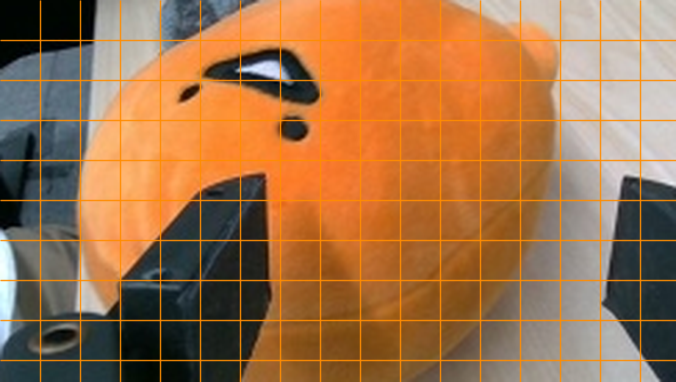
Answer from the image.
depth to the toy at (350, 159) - 5 inches
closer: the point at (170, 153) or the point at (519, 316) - the point at (170, 153)
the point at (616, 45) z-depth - 11 inches
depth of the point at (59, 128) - 60 inches
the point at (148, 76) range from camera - 6 inches
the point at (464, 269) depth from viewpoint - 5 inches
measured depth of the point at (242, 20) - 6 inches
